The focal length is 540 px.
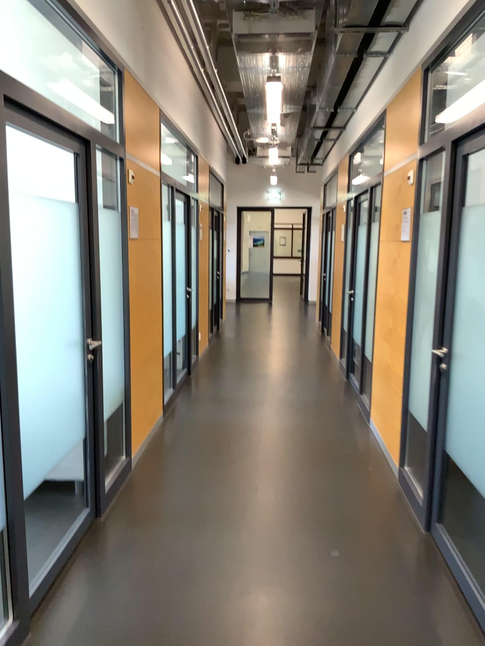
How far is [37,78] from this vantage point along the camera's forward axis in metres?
3.53

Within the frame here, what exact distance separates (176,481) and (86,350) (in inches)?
46.8

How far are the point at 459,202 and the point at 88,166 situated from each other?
1845 millimetres

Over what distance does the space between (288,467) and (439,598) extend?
148 cm

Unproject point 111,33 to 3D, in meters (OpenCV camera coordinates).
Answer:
(-0.76, -1.66, 3.14)

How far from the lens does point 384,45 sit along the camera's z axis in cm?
387

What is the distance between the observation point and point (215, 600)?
7.71 feet

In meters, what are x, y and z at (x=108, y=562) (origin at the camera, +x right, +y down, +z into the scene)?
(-0.65, 1.20, 2.61)

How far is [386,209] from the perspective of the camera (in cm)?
392

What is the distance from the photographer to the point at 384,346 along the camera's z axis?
399 centimetres

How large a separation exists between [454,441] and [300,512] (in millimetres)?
962

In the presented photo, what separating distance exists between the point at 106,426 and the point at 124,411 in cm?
40

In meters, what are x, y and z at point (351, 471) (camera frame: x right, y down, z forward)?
(0.75, 1.07, 3.68)

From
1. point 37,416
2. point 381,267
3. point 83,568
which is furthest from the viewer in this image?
point 381,267

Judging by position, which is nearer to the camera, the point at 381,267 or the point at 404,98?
the point at 404,98

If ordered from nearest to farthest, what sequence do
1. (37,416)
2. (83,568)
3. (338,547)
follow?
(83,568) < (338,547) < (37,416)

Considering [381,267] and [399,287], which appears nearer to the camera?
[399,287]

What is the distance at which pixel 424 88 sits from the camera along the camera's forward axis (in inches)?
123

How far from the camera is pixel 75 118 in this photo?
248 centimetres

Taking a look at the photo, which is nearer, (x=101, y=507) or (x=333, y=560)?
(x=333, y=560)

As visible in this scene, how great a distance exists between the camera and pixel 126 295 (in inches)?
144

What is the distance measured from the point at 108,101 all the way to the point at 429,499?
329 cm

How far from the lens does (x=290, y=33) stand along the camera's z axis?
4.06m
